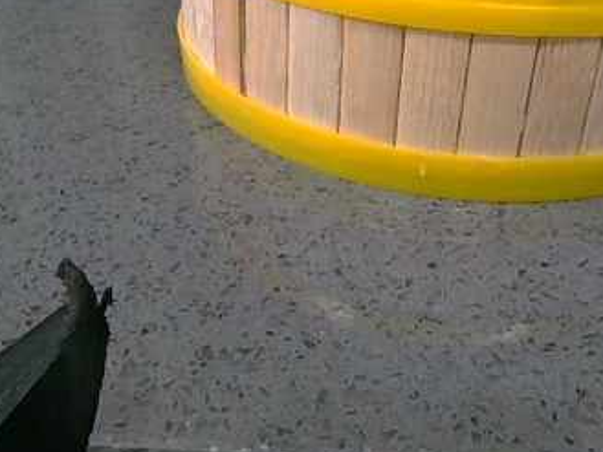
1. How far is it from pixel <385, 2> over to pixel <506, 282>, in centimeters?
7.9
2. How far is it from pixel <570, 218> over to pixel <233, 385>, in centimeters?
11.1
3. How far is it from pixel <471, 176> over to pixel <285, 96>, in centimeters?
6.1
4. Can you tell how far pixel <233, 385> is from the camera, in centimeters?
16.2
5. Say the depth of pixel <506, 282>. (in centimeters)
18.8
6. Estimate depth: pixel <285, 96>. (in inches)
8.7
